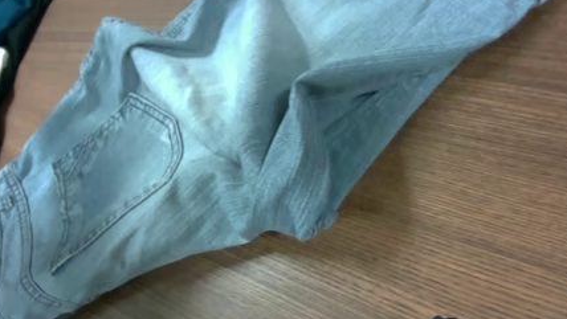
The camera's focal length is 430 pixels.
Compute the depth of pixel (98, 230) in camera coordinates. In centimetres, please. 31.3 cm.
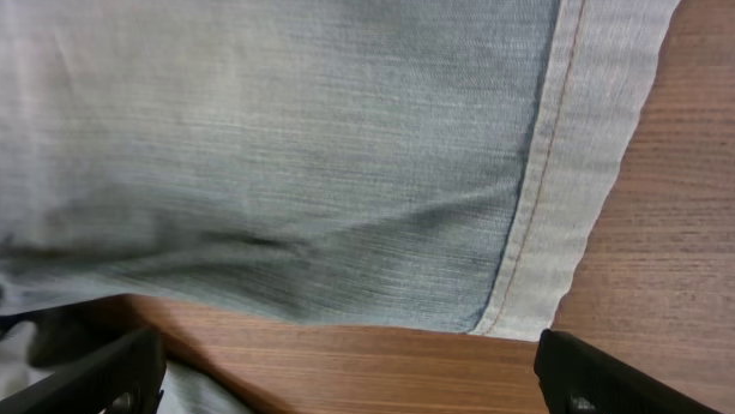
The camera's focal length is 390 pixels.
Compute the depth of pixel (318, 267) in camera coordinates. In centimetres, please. 19.0 cm.
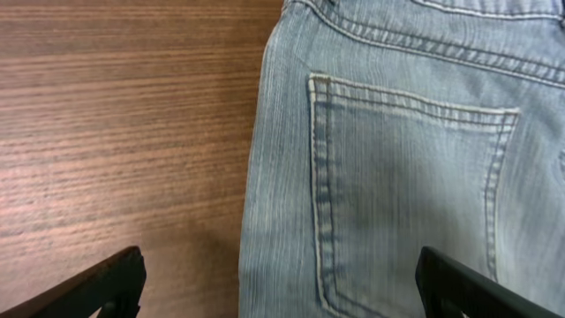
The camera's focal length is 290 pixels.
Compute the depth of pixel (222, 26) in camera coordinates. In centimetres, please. 14.4 cm.
